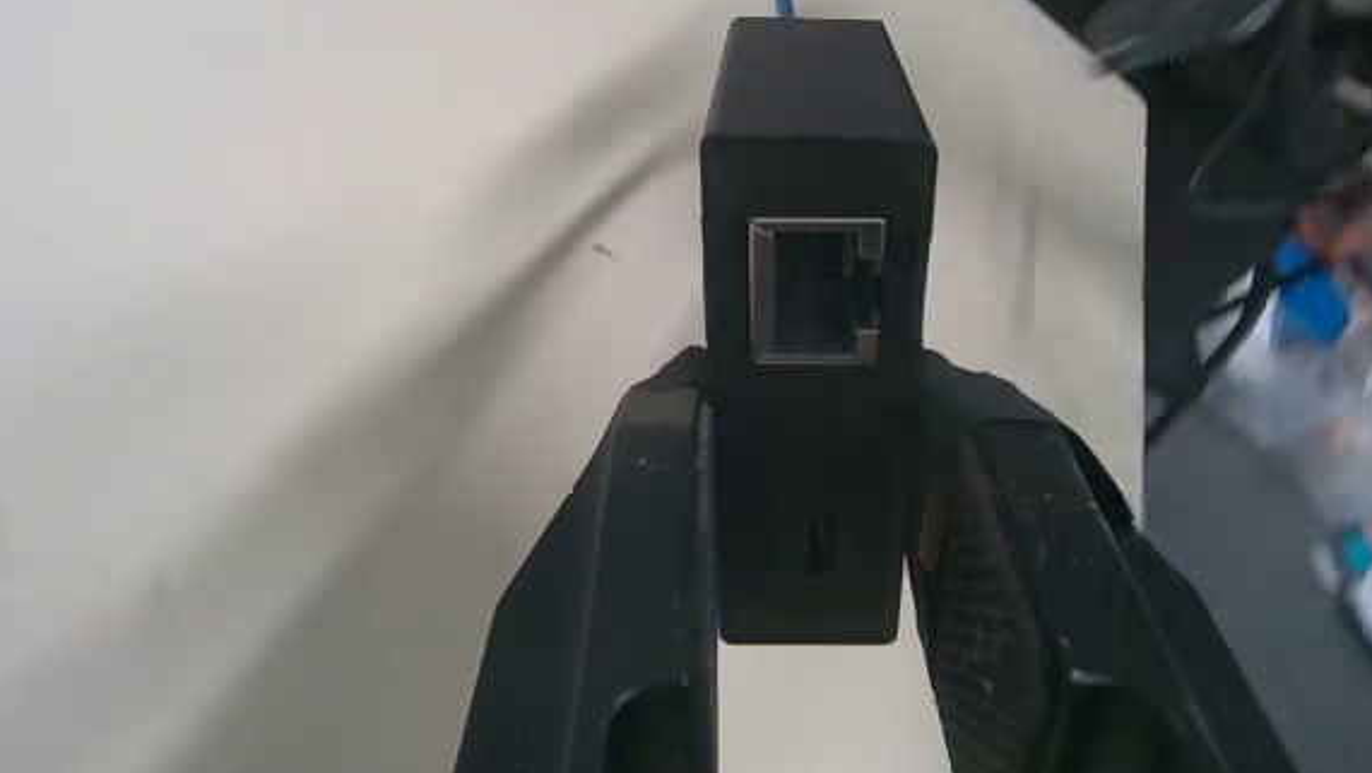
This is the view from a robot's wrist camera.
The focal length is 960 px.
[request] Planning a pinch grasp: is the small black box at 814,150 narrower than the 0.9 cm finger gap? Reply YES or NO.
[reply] NO
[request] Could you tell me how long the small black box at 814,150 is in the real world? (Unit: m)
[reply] Roughly 0.069 m at its longest.
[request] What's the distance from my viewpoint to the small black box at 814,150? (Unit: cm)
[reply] It's 8.3 cm away.
